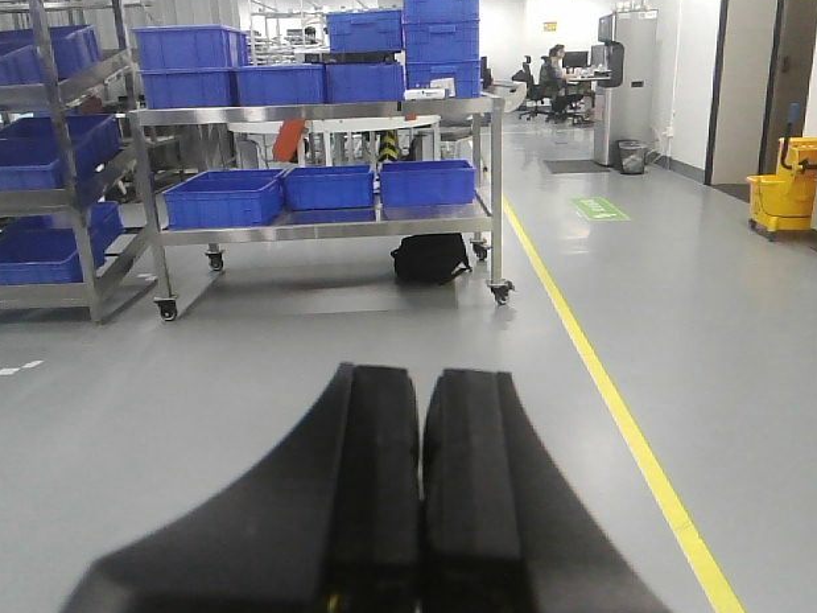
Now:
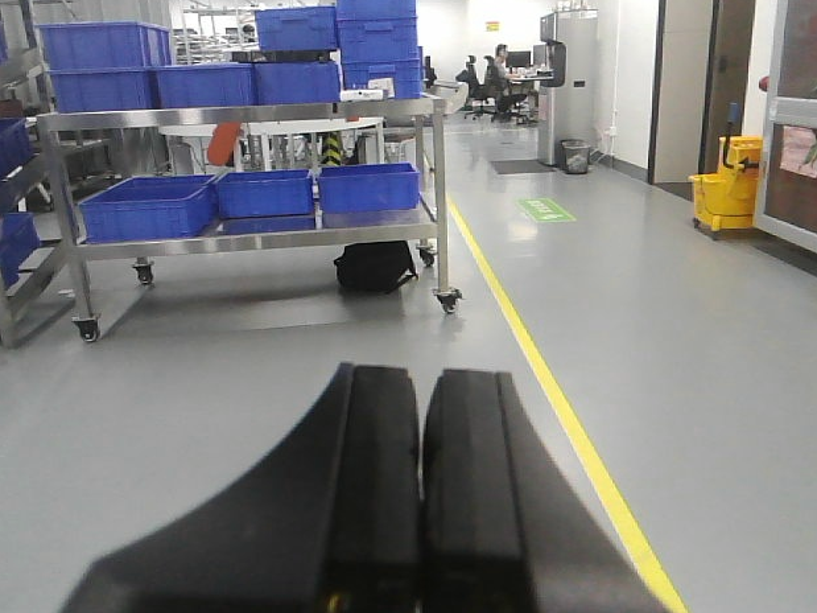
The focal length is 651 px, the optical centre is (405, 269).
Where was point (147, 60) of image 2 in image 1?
[228, 61]
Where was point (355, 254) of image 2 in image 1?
[412, 246]
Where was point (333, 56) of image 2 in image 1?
[397, 57]
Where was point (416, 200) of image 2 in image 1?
[472, 195]
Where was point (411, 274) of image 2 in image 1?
[464, 267]
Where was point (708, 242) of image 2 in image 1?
[763, 243]
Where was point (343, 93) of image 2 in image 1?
[407, 92]
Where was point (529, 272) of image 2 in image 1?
[581, 268]
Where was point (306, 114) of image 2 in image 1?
[365, 112]
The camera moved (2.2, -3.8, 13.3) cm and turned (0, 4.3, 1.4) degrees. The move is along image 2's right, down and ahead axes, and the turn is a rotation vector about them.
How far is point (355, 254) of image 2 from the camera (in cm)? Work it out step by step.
Same point in image 1: (412, 246)
Lens distortion: small
Without the rotation = (412, 246) rotated by (0, -4.3, -1.4) degrees = (363, 246)
Shift in x = 363 - 355 = 8 px, too small to triangulate
Estimated depth ≈ 283.8 cm
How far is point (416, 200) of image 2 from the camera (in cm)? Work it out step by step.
Same point in image 1: (472, 195)
Lens distortion: small
Without the rotation = (472, 195) rotated by (0, -4.3, -1.4) degrees = (421, 194)
Shift in y = 194 - 200 = -6 px, too small to triangulate
Estimated depth ≈ 277.0 cm
